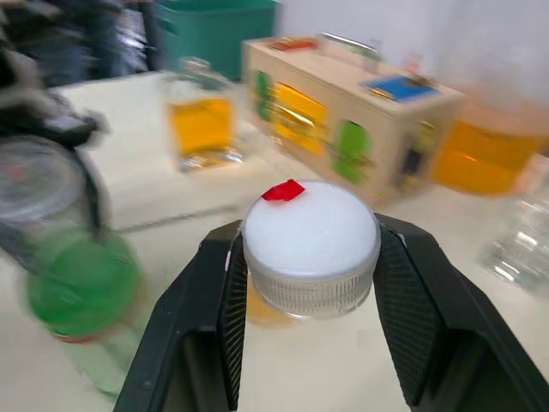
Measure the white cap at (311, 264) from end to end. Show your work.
Actual size ≈ 3.6 cm
Edges: (311, 181), (311, 317)
Apparent size = 317 - 181 = 136 px
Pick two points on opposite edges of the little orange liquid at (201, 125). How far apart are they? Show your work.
Actual size ≈ 7.6 cm
Edges: (175, 130), (231, 121)
Apparent size = sqrt((231 - 175)^2 + (130 - 121)^2) = 57 px
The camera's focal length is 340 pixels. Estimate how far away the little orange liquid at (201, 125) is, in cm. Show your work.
Depth = focal length * actual size / apparent size = 340 * 7.6 / 57 = 45.3 cm
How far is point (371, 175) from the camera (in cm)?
38.5
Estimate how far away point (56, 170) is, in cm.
14.5
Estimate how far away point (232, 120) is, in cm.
47.2
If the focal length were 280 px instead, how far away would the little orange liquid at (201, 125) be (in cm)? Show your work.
Depth = focal length * actual size / apparent size = 280 * 7.6 / 57 = 37.3 cm
